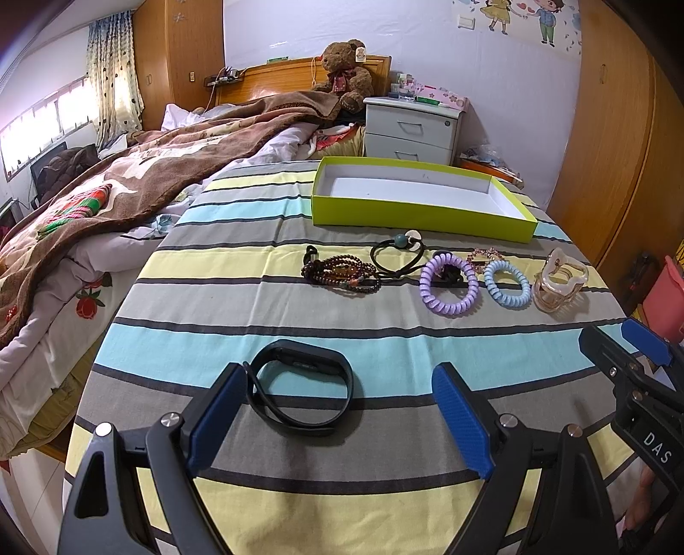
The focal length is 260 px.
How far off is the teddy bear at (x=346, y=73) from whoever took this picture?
36.8 inches
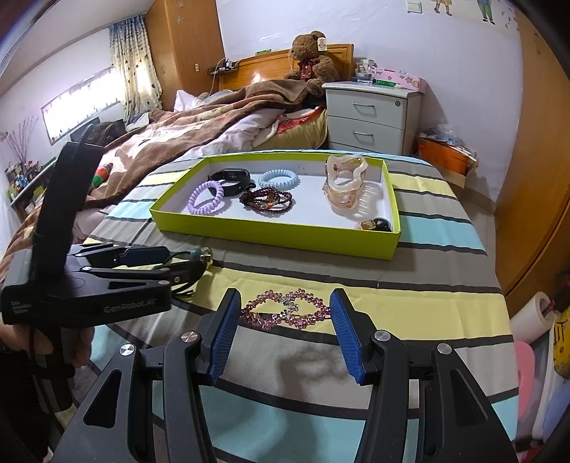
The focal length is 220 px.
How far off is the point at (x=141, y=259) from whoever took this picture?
7.3 inches
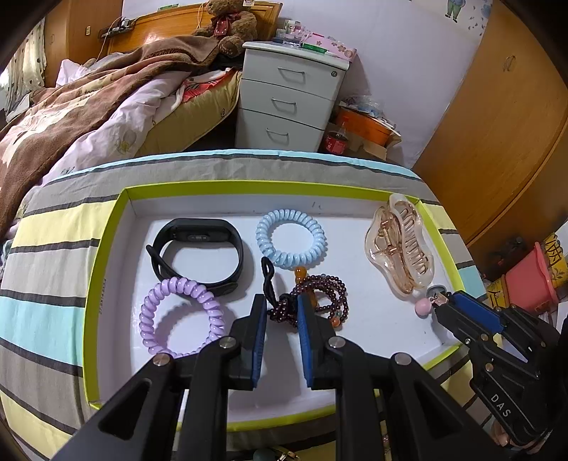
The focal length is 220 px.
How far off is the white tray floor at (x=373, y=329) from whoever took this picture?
5.5 inches
